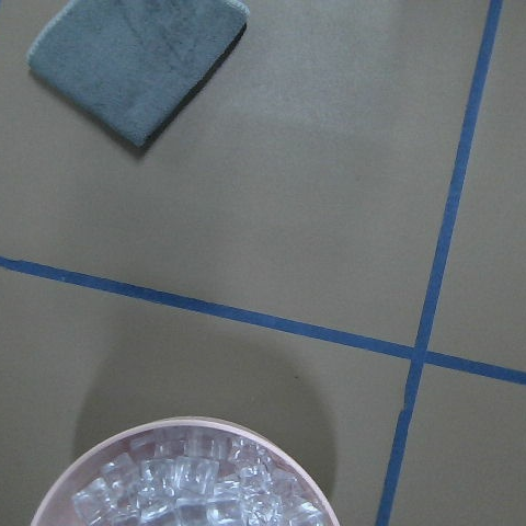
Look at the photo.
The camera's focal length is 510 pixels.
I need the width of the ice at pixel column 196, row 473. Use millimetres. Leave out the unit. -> 26
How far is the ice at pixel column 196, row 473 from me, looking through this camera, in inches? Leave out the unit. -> 13.4
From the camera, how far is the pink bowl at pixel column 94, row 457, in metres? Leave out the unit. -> 0.318
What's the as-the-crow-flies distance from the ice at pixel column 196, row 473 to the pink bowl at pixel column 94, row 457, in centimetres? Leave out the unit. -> 6.9
